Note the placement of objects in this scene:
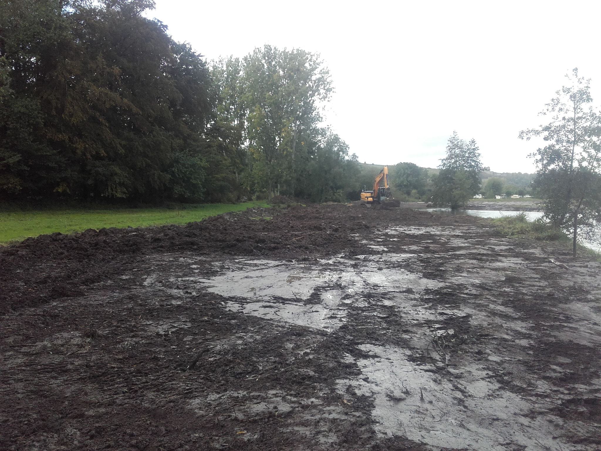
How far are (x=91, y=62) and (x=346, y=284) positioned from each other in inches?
857

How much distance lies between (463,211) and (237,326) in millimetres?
44057

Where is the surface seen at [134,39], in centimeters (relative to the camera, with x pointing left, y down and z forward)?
(1093, -1226, 2538)

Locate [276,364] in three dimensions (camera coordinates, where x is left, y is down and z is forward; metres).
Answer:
(0.25, 1.45, 4.03)

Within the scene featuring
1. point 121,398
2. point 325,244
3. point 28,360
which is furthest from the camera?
point 325,244

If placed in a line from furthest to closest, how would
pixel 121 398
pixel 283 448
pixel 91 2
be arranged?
pixel 91 2
pixel 121 398
pixel 283 448

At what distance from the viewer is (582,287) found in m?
7.98

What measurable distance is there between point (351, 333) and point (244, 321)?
1494 mm

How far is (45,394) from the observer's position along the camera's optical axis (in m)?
3.32

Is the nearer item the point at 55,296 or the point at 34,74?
the point at 55,296

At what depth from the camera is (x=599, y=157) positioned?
11906mm

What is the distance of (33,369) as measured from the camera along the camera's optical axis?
379 cm

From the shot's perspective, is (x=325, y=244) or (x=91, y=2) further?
(x=91, y=2)

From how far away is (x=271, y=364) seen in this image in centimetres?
402

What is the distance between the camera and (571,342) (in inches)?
192

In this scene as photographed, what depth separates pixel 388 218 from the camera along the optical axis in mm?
28109

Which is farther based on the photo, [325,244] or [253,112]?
[253,112]

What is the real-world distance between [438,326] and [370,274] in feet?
11.4

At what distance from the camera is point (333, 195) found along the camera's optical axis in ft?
174

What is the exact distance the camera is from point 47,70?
69.6 feet

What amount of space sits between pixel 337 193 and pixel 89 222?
4037 cm

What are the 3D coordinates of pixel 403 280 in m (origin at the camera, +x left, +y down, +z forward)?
(-2.18, 1.17, 8.12)

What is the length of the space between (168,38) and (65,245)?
940 inches
